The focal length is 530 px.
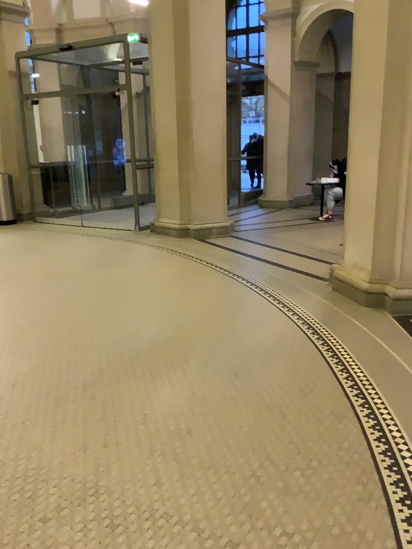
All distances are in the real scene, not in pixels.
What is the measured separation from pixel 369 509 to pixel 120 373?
1.90 m

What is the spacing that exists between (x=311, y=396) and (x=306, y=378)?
0.83 feet

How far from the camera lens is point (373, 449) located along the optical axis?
8.71 feet

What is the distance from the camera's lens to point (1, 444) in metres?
2.76

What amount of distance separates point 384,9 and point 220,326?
2954 millimetres

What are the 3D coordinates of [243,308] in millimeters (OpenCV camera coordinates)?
(343, 314, 4910)

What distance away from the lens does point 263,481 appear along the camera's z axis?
7.97 ft

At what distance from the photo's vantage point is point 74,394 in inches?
131

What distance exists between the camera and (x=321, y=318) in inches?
182

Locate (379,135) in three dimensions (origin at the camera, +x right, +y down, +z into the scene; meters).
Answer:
(1.51, -1.21, 4.70)

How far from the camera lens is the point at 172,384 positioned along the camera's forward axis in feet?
11.3

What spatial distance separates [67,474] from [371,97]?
13.0 feet

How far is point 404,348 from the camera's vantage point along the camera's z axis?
3929 mm

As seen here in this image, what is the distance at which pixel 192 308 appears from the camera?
493 centimetres

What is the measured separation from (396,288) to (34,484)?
3556mm

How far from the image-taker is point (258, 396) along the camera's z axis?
3257 millimetres

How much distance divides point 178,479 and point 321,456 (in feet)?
2.35

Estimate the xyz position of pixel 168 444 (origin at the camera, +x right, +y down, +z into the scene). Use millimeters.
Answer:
(-198, 883, 2751)
